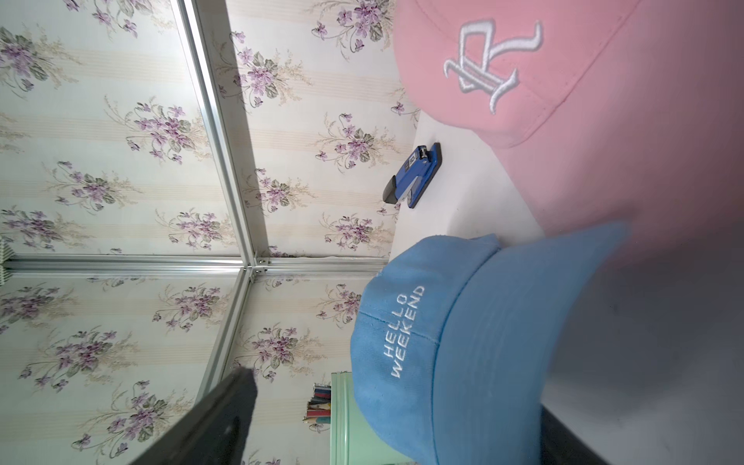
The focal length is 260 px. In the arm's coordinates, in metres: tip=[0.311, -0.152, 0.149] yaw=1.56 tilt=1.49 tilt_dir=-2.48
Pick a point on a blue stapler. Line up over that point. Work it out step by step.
Blue stapler: at (409, 183)
Going straight down, the gripper lands at: (695, 372)
Error right in the picture ≈ -0.249 m
Error up in the picture ≈ 0.255 m
Picture right, in the arm's axes = (cos(yaw), sin(yaw)) = (cos(1.56), sin(1.56)) = (0.011, 1.000)
Picture up, in the arm's axes = (-sin(yaw), cos(yaw)) = (-1.000, 0.011)
Move = error right × picture right + error up × picture up = -0.249 × (0.011, 1.000) + 0.255 × (-1.000, 0.011) = (-0.258, -0.246) m
Goal = tip + move = (0.311, -0.152) + (-0.258, -0.246) = (0.053, -0.398) m
Distance to move = √((-0.258)² + (-0.246)²) = 0.356 m
Lined up before moving (within 0.02 m)? 0.356 ≥ 0.02, so no
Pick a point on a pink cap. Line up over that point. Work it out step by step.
Pink cap: at (600, 92)
Going straight down, the gripper lands at: (695, 372)
Error right in the picture ≈ 0.040 m (measured parallel to the ground, though from here the point appears left of the landing spot)
Error up in the picture ≈ 0.105 m
Picture right, in the arm's axes = (cos(yaw), sin(yaw)) = (cos(1.56), sin(1.56)) = (0.011, 1.000)
Picture up, in the arm's axes = (-sin(yaw), cos(yaw)) = (-1.000, 0.011)
Move = error right × picture right + error up × picture up = 0.040 × (0.011, 1.000) + 0.105 × (-1.000, 0.011) = (-0.105, 0.041) m
Goal = tip + move = (0.311, -0.152) + (-0.105, 0.041) = (0.206, -0.111) m
Distance to move = √((-0.105)² + 0.041²) = 0.113 m
Lined up before moving (within 0.02 m)? 0.113 ≥ 0.02, so no
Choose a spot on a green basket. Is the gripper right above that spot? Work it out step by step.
Green basket: at (357, 448)
Going straight down, the gripper lands at: (695, 372)
Error right in the picture ≈ -0.292 m
Error up in the picture ≈ -0.089 m
Picture right, in the arm's axes = (cos(yaw), sin(yaw)) = (cos(1.56), sin(1.56)) = (0.011, 1.000)
Picture up, in the arm's axes = (-sin(yaw), cos(yaw)) = (-1.000, 0.011)
Move = error right × picture right + error up × picture up = -0.292 × (0.011, 1.000) + (-0.089) × (-1.000, 0.011) = (0.086, -0.293) m
Goal = tip + move = (0.311, -0.152) + (0.086, -0.293) = (0.397, -0.445) m
Distance to move = √(0.086² + (-0.293)²) = 0.305 m
Lined up (within 0.02 m)? 0.305 ≥ 0.02, so no
